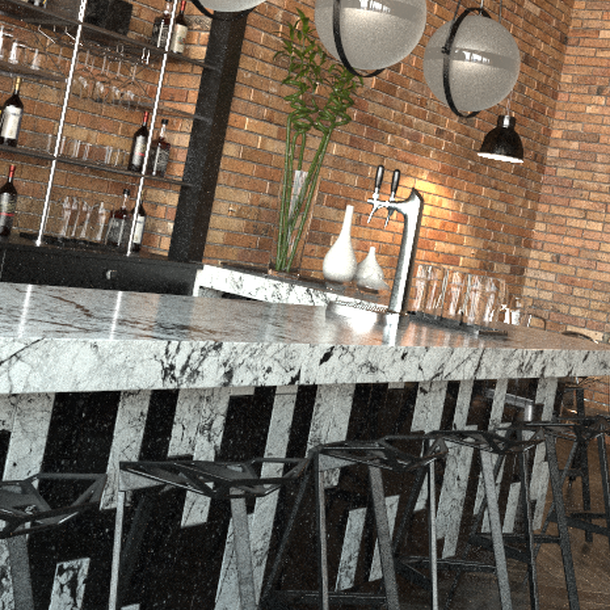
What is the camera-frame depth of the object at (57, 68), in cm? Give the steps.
Opposite edges: (62, 43), (55, 95)
True size across the view: about 22.9 cm
Size in the image = sqrt((62 - 55)^2 + (95 - 43)^2) = 52 px
Focal length: about 1160 px
Distance = focal length * true size / size in the image = 1160 * 22.9 / 52 = 510.8 cm
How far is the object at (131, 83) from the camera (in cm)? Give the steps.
Opposite edges: (140, 60), (125, 107)
True size across the view: about 22.4 cm
Size in the image = sqrt((140 - 125)^2 + (107 - 60)^2) = 49 px
Distance = focal length * true size / size in the image = 1160 * 22.4 / 49 = 530.3 cm
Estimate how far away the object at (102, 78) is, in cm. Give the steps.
Opposite edges: (107, 53), (99, 101)
True size across the view: about 21.5 cm
Size in the image = sqrt((107 - 99)^2 + (101 - 53)^2) = 49 px
Distance = focal length * true size / size in the image = 1160 * 21.5 / 49 = 509.0 cm
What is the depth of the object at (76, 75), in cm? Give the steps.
Opposite edges: (82, 48), (77, 97)
True size across the view: about 22.1 cm
Size in the image = sqrt((82 - 77)^2 + (97 - 48)^2) = 49 px
Distance = focal length * true size / size in the image = 1160 * 22.1 / 49 = 523.2 cm
